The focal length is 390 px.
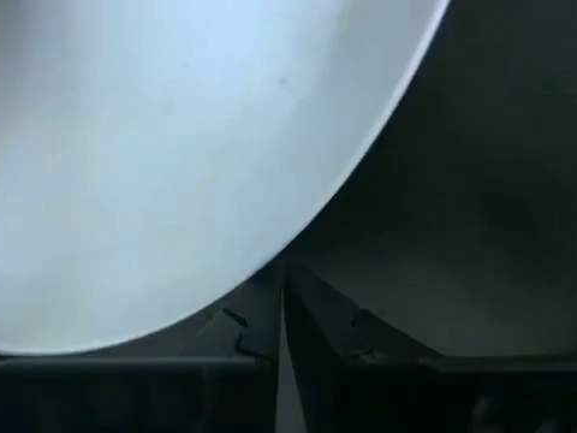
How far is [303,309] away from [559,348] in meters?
0.084

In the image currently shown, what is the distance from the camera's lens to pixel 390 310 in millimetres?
122

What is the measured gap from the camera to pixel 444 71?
0.100 m

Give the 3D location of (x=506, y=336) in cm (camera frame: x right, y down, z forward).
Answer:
(6.3, 3.5, 11.9)

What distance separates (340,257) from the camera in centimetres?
12.0

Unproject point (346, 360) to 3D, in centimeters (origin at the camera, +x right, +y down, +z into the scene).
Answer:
(0.9, 2.2, 6.2)

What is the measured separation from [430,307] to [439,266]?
0.013 meters

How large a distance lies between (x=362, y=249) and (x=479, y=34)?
0.203 ft

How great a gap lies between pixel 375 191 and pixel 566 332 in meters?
0.066

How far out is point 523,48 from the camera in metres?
0.096

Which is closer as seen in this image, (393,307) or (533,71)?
(533,71)

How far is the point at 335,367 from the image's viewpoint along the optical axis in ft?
0.220

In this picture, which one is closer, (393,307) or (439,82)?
(439,82)

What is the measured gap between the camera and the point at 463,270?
115 mm

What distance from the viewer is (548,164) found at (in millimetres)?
103

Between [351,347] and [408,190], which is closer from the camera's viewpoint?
[351,347]

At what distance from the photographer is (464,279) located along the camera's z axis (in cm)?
11.6

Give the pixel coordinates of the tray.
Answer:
(158, 181)
